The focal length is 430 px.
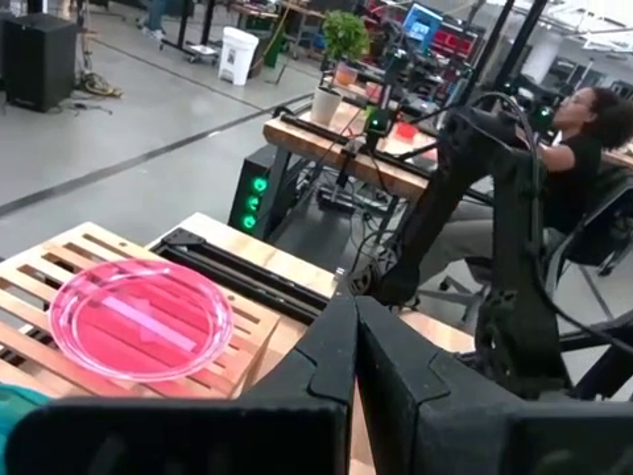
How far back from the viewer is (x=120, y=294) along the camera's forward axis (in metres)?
0.405

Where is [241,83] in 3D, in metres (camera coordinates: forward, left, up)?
(5.371, 0.937, 1.930)

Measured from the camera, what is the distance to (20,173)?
7.823ft

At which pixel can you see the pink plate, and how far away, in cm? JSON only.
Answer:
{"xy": [141, 317], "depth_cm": 39.5}

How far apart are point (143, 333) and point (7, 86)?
3620 millimetres

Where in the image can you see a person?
[579, 145]

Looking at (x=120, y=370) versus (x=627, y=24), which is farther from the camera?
(x=627, y=24)

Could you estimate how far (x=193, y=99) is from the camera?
4.449 metres

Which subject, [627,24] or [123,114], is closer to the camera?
[123,114]

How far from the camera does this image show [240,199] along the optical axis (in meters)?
2.357

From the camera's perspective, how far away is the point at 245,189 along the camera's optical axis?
2.322 meters

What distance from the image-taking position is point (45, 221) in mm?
2099

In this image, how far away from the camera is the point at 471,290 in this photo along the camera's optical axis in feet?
8.325

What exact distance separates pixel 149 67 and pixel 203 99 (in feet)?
3.100

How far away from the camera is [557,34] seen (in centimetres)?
449.3

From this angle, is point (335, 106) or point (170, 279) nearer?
point (170, 279)

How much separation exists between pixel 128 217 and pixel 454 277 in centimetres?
193.9

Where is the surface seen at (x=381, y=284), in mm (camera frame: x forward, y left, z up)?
(648, -99, -71)

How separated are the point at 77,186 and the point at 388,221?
1.940m
